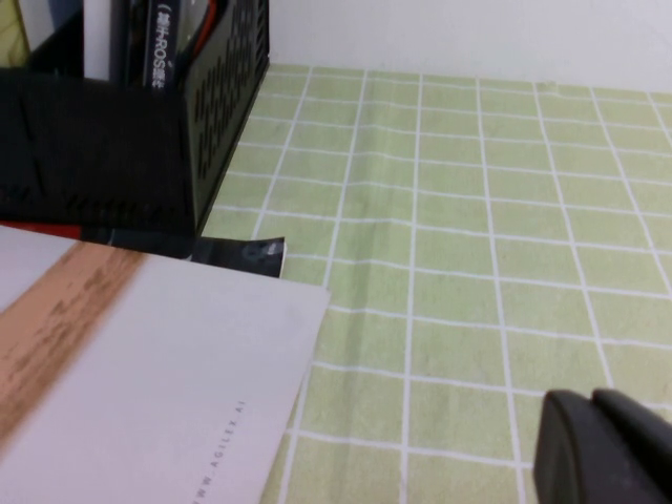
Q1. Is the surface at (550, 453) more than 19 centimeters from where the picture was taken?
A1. No

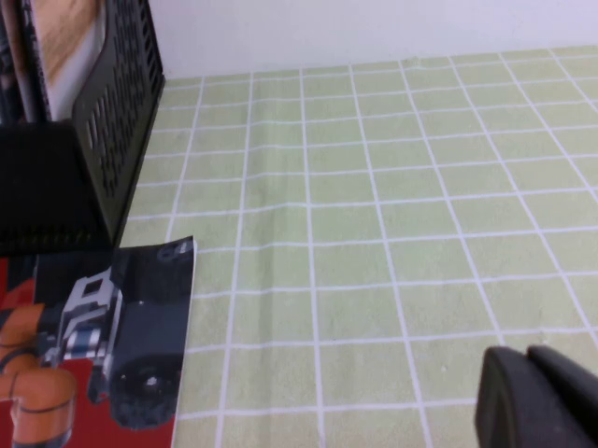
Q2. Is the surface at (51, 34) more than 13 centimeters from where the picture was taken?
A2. Yes

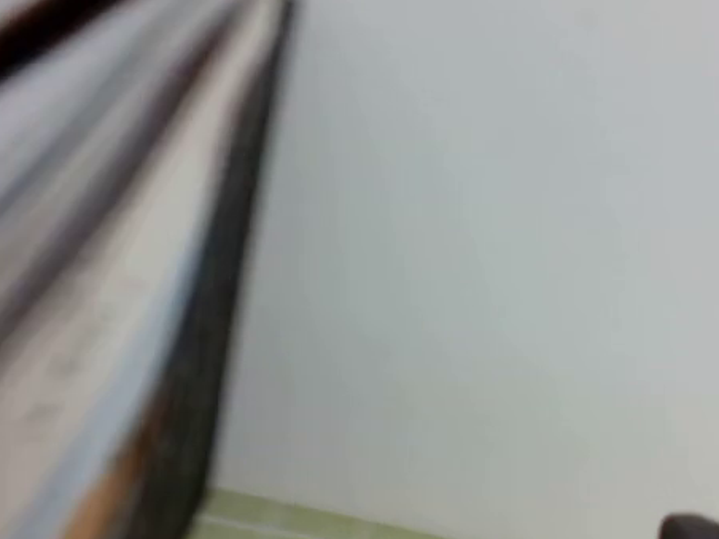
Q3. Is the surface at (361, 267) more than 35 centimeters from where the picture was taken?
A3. Yes

